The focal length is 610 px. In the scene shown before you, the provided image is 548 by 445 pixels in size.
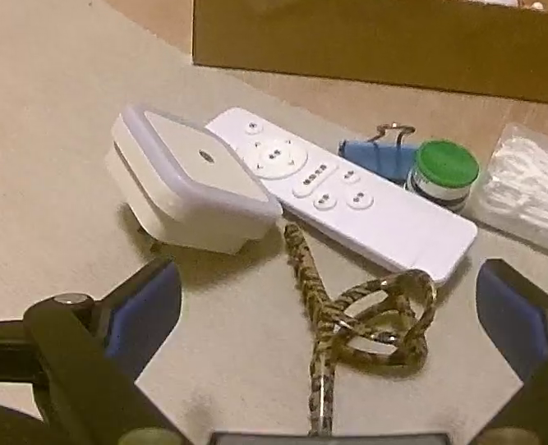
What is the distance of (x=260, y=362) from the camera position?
23.7 centimetres

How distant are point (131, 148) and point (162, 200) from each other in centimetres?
3.0

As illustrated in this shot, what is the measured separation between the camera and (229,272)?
0.265 meters

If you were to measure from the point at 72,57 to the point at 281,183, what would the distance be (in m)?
0.176

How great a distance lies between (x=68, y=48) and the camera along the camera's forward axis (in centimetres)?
37.4

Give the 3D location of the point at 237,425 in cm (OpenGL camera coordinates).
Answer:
(-1.4, -7.5, -21.7)

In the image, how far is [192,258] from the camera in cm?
26.9

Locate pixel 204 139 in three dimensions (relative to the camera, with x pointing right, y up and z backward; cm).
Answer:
(-3.2, 3.7, -27.3)

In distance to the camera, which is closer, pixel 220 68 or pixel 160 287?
pixel 160 287

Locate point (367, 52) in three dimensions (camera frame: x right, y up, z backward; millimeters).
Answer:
(55, 101, -353)

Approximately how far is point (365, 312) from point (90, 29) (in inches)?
10.75

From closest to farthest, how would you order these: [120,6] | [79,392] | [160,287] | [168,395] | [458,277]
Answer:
[79,392]
[160,287]
[168,395]
[458,277]
[120,6]

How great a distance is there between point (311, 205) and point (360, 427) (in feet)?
0.342

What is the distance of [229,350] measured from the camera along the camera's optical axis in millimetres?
239

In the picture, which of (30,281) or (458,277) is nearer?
(30,281)

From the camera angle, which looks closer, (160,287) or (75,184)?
(160,287)

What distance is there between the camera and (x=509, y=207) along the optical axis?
0.925 ft

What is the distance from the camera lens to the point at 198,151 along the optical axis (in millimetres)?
256

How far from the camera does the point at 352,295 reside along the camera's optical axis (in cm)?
25.0

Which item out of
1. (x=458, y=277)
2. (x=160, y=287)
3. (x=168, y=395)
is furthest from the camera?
(x=458, y=277)

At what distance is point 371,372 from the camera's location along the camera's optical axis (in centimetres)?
23.7

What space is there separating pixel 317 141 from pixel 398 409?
158mm

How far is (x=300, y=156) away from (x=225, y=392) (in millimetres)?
125
